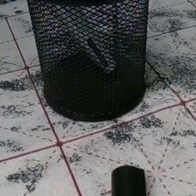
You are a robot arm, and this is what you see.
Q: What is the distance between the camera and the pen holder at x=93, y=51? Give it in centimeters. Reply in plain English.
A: Around 21.8cm.
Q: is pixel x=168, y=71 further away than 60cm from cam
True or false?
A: false
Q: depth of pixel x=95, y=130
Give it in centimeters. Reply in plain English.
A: 24.7cm, roughly.
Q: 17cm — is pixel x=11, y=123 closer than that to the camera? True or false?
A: false
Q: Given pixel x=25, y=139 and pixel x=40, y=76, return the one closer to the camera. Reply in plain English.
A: Pixel x=25, y=139, I think.
